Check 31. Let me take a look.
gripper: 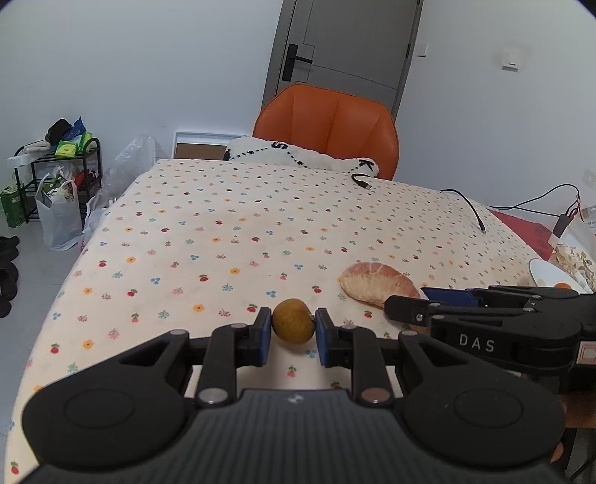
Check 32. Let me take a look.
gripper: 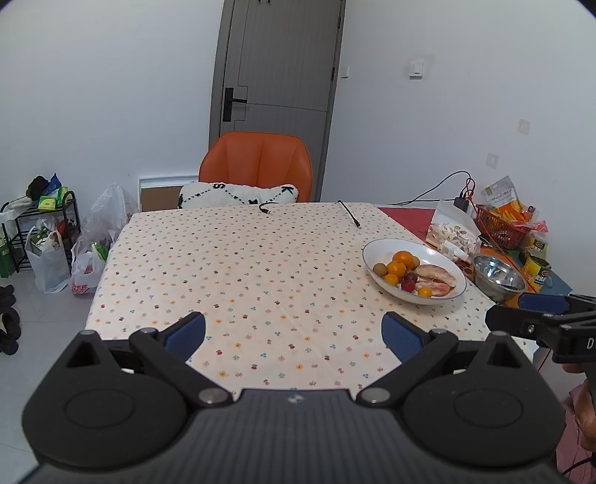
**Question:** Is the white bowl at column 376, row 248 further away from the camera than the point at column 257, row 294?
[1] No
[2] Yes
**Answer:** 2

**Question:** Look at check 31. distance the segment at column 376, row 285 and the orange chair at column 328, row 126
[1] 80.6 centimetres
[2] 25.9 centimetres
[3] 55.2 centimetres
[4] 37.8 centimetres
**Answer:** 1

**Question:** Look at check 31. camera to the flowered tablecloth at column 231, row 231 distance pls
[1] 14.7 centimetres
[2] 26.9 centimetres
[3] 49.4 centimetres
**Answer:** 2

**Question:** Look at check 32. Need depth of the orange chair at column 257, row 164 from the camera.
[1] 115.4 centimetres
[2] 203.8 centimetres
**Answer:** 1

